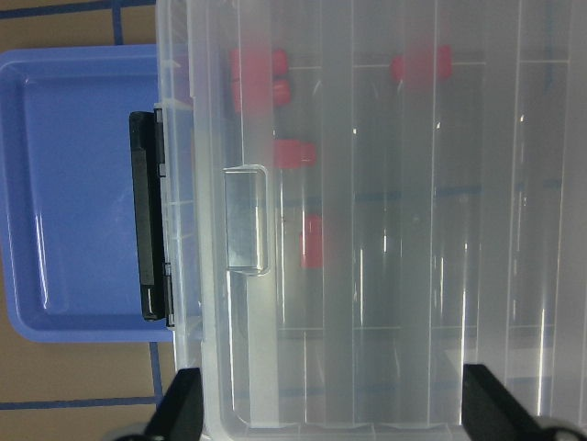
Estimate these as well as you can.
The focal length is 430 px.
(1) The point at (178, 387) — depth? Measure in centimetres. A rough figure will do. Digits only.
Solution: 13
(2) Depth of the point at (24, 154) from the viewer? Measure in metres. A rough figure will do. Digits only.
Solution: 0.49
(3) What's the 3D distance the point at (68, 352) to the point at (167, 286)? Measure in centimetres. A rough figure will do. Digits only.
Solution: 28
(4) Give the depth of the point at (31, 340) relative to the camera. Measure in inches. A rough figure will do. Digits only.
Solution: 20
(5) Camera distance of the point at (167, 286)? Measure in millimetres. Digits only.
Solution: 343
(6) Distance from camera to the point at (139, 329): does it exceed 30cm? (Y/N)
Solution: Y
